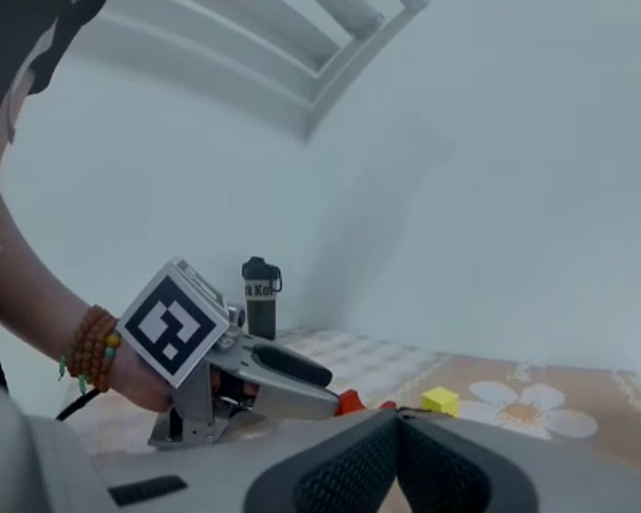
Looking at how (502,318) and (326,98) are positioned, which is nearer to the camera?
(502,318)

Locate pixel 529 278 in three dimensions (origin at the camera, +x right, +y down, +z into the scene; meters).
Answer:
(0.378, 0.031, 0.330)

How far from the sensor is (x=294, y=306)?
847mm

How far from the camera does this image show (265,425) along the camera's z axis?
9.43 inches

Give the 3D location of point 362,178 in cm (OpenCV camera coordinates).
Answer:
(11.5, -22.7, 68.5)

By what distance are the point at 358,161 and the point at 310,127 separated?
0.358 meters

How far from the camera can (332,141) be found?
81.8 centimetres

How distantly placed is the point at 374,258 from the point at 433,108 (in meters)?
0.429

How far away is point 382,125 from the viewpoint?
65.9cm

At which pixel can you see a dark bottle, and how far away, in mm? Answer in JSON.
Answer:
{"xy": [260, 297], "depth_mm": 628}

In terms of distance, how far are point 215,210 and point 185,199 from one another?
0.091 m

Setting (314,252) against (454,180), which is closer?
(454,180)

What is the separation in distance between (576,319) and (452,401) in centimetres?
31.5

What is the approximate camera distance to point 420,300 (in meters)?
0.501

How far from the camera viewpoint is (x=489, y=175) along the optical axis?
1.353 ft

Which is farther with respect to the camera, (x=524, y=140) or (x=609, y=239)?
(x=524, y=140)

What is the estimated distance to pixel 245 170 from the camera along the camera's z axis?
0.795m

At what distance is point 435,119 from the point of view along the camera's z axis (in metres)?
0.528
